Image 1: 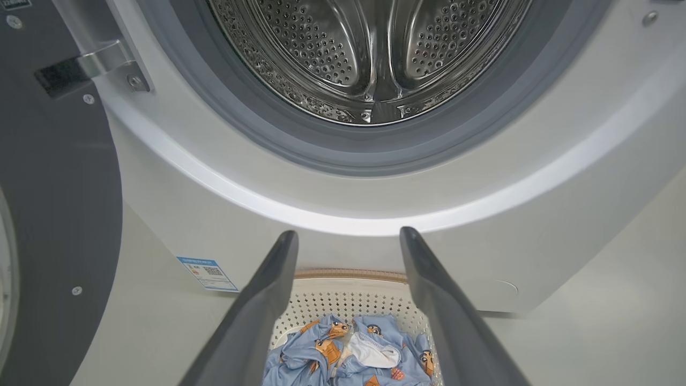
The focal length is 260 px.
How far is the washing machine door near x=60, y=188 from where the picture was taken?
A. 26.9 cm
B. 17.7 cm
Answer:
B
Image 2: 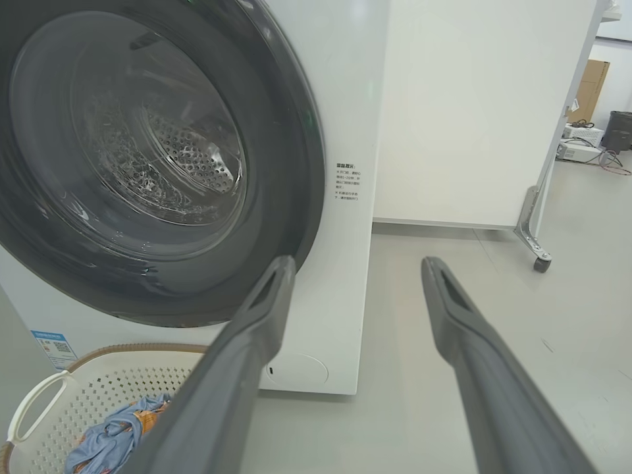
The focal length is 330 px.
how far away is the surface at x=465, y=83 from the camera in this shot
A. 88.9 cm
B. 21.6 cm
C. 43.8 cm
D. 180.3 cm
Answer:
A
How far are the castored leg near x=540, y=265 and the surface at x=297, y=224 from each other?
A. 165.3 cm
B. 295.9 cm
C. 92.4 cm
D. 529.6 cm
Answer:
C
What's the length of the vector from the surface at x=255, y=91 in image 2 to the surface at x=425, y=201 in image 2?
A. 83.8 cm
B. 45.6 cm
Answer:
A
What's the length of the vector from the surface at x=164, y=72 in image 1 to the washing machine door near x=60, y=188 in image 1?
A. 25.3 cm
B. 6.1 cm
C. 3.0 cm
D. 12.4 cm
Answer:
D
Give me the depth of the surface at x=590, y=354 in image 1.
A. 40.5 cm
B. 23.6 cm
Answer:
A
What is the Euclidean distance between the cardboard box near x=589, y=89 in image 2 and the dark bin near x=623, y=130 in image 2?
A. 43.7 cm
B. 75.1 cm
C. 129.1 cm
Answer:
A
